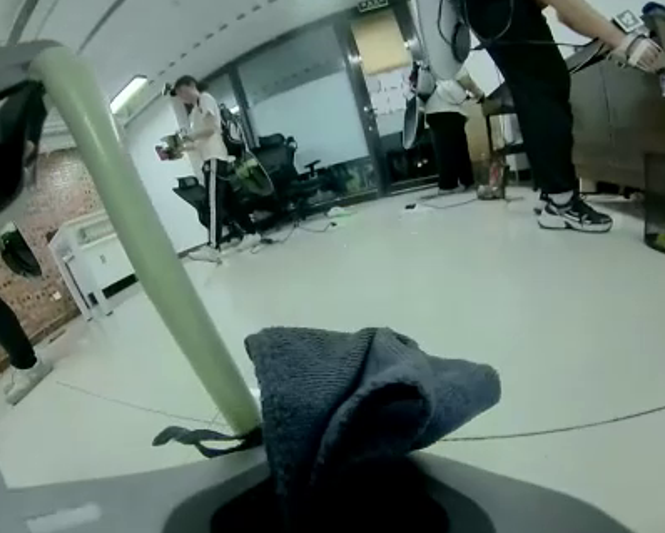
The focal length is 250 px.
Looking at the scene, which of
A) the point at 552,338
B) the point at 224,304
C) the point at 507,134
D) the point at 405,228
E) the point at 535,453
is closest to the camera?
the point at 535,453

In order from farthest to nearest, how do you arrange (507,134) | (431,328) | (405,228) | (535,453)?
(507,134) → (405,228) → (431,328) → (535,453)

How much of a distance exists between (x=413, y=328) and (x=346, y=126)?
10.966ft

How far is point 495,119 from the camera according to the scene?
2.14 m

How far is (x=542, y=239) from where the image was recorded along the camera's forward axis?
0.64 metres

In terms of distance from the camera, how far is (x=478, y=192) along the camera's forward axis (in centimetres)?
152.6

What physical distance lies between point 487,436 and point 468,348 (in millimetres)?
149

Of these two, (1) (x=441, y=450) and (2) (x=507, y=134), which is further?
(2) (x=507, y=134)

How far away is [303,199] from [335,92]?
1509 millimetres

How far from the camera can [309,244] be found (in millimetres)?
1404

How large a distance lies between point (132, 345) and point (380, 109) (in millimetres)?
3380

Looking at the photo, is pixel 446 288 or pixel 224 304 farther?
pixel 224 304

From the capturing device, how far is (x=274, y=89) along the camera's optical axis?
3.22 m

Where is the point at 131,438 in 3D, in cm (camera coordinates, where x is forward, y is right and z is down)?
(29.0, -34.1, 26.5)

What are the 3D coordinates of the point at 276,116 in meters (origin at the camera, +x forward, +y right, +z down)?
(3.337, -0.761, -2.093)

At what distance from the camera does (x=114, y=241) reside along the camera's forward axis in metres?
2.96

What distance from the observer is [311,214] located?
133.55 inches

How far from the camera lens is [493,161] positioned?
1.45 m

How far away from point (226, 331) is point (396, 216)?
1273 millimetres

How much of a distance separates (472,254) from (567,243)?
293 millimetres

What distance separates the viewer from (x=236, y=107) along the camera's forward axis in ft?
11.22

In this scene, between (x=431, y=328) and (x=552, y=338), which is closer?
(x=552, y=338)

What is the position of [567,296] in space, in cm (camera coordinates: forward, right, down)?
(35.5, 42.2, 3.4)
